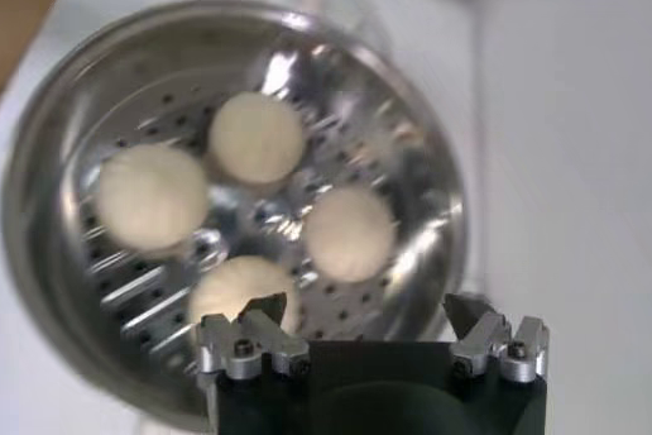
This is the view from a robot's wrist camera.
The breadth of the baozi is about 3 in.
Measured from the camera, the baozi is 12 in away.
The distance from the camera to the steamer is 14 in.
